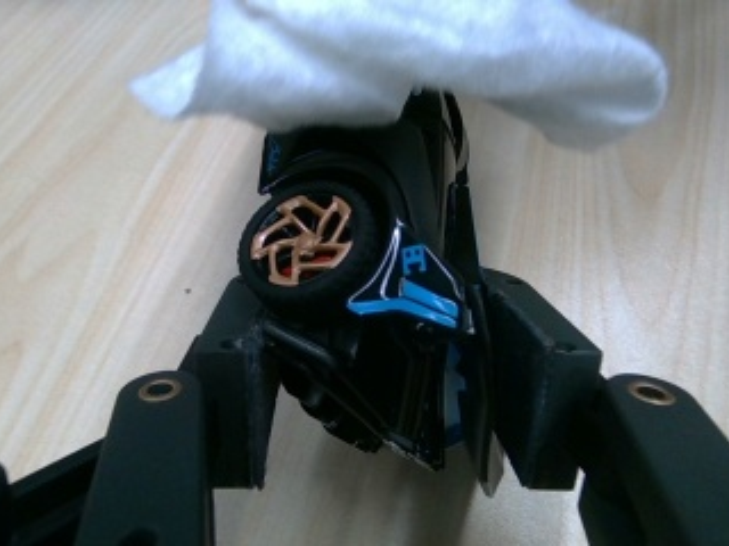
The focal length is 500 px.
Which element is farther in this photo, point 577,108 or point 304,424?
point 304,424

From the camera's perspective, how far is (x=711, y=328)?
0.135 meters

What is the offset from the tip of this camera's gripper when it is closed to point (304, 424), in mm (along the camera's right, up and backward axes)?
(-17, -31, -11)

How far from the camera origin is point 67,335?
0.140 meters

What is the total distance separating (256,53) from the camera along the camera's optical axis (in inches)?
2.46

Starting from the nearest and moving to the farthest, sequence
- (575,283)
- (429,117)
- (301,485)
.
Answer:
(429,117), (301,485), (575,283)

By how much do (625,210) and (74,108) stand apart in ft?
0.676

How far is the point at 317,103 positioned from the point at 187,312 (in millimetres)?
95

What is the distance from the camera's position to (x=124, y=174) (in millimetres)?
172

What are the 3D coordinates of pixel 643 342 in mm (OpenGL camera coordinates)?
(72, -18, -133)

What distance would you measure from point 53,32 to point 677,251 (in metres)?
0.268

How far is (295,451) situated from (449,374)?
57mm

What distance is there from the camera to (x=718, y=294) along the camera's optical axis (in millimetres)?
140

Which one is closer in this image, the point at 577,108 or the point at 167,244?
the point at 577,108

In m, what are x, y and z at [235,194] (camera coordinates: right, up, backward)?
(-0.044, 0.027, -0.165)

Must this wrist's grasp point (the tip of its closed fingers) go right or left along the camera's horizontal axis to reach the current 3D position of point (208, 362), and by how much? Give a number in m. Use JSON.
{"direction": "left", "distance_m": 0.023}

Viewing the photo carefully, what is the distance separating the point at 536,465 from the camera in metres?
0.074

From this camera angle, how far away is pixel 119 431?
5.6 cm

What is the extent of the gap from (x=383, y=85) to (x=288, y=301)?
34 millimetres

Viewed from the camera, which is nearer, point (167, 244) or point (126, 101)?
point (167, 244)

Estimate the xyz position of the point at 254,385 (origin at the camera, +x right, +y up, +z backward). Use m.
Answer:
(-0.016, -0.016, -0.069)

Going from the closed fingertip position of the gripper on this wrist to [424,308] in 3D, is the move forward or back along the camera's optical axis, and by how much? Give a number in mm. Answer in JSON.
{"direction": "back", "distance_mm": 39}

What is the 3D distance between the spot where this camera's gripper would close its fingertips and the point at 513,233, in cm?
6.1

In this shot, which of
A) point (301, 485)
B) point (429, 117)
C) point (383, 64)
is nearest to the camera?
point (383, 64)

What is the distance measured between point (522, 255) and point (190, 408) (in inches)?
4.46

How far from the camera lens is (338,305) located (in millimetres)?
76

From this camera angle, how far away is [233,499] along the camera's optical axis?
0.116m
